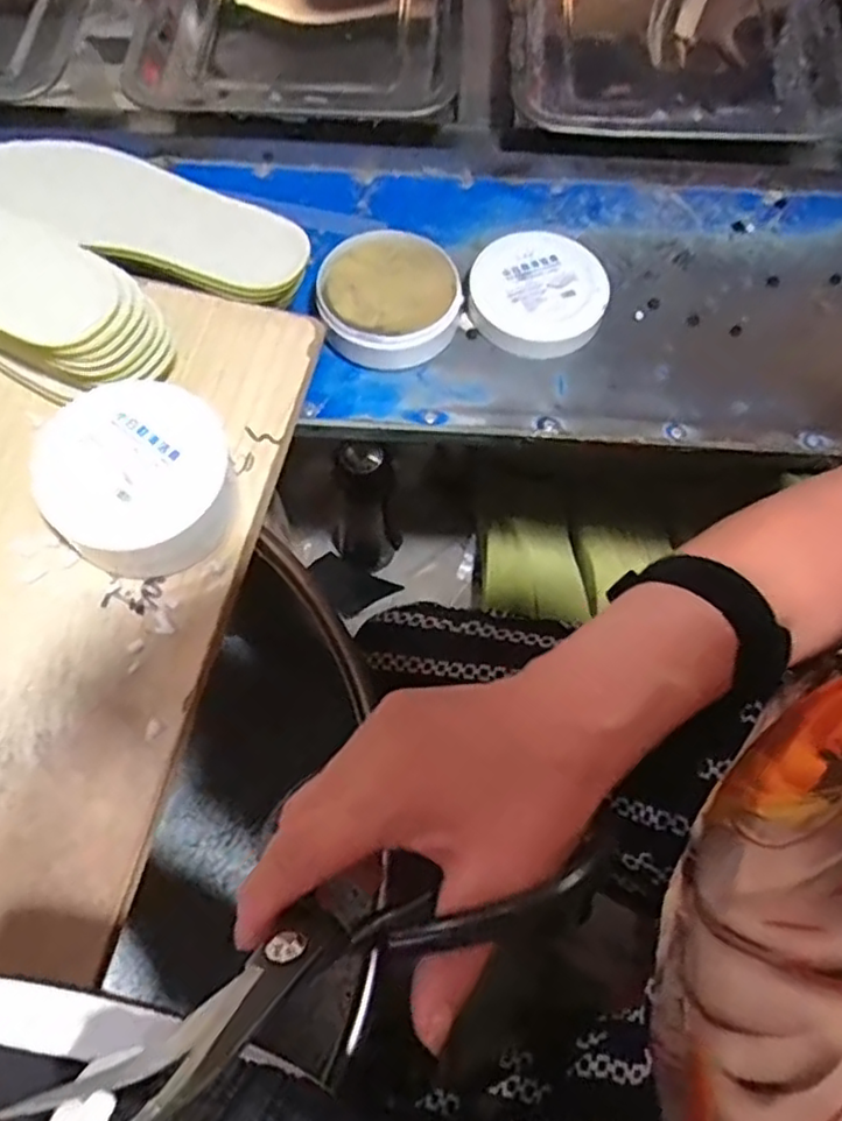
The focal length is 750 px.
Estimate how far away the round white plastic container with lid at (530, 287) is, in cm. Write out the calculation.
Opposite edges: (467, 295), (610, 295)
Real size ~ 10.8 cm
Apparent size = 610 - 467 = 143 px
Distance = focal length * real size / apparent size = 750 * 10.8 / 143 = 56.6 cm
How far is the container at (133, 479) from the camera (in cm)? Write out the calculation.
Opposite edges: (30, 479), (234, 479)
Real size ~ 11.7 cm
Apparent size = 234 - 30 = 204 px
Distance = focal length * real size / apparent size = 750 * 11.7 / 204 = 43.0 cm
